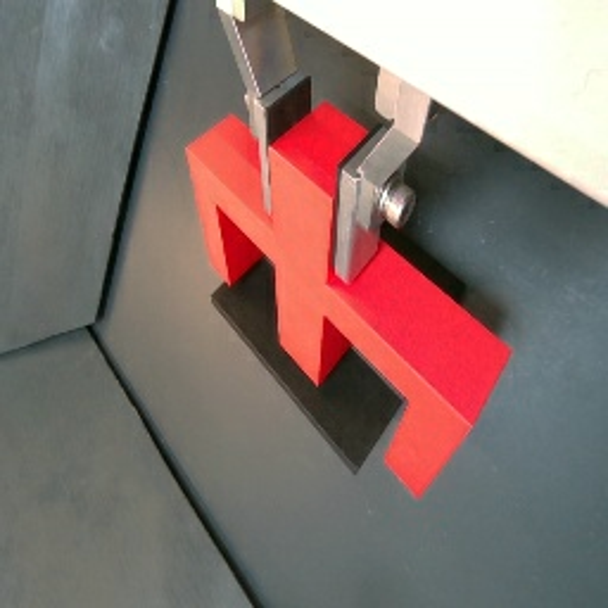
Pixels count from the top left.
What is the direct line distance between the point at x=466, y=24 and the point at x=331, y=509 (cm)? 22.5 centimeters
What is the direct line distance between the point at x=314, y=412 and the point at x=205, y=110 (cm)? 18.9 centimeters
What is the direct line distance between the point at x=207, y=300 and the point at x=195, y=464 (cm)? 10.8 centimeters
How far away from the viewer does the point at x=205, y=110 sit (cm)? 27.8 centimeters
The point at x=98, y=255 is how far from the camera (cm)? 34.3 centimeters
Tell me which of the point at x=207, y=300 and the point at x=466, y=24 sits nearer to the lens. the point at x=466, y=24
For this image, determine the depth of the point at x=314, y=412. Answer in cm. 20.2 centimeters
What's the camera's distance to the point at x=195, y=464 (cm)? 31.4 centimeters
